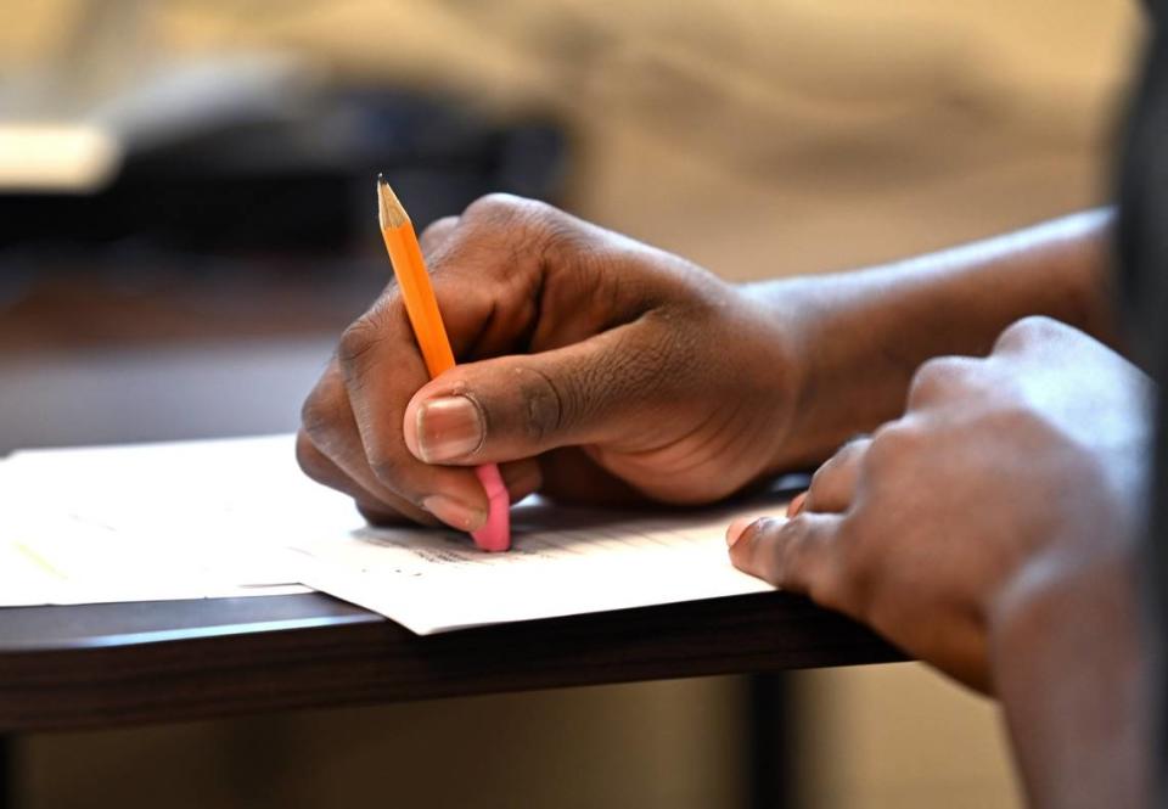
Based on this photo, what's the distance between the orange pencil near 436,344 and the pink eraser near 497,511 in centimeters? 4.7
Grasp planning: width of the orange pencil near 436,344 in centimeters? 0.7
